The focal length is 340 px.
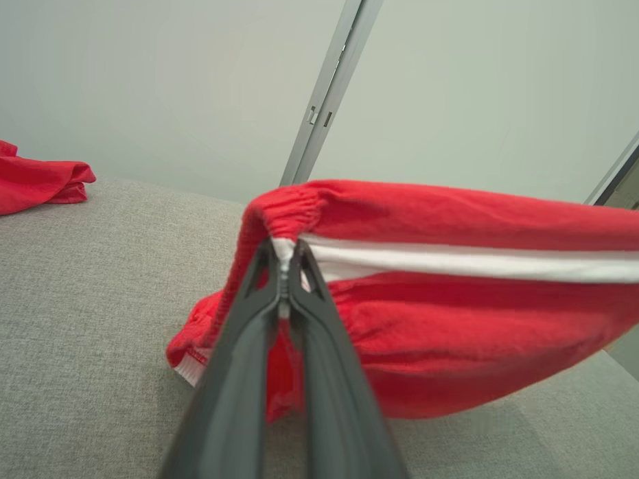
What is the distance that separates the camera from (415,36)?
684mm

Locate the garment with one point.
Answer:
(451, 317)

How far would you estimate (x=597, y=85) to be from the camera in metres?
0.872

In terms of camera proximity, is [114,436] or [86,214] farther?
[86,214]

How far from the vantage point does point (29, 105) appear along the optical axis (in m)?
0.461

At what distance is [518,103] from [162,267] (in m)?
0.904

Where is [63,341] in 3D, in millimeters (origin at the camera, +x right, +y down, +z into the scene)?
(-157, 64, 186)

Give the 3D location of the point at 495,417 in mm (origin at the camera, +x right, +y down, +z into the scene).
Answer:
(149, 151, 303)

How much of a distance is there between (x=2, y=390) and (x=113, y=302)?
3.22 inches

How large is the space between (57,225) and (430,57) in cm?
74.6

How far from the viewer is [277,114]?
670mm

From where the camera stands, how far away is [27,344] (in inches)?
6.87

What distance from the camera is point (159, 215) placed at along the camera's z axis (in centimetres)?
34.0

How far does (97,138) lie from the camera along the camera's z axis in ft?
1.764

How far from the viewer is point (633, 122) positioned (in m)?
0.967

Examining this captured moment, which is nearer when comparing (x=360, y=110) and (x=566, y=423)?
(x=566, y=423)

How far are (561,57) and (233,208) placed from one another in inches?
33.40

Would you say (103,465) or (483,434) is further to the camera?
(483,434)
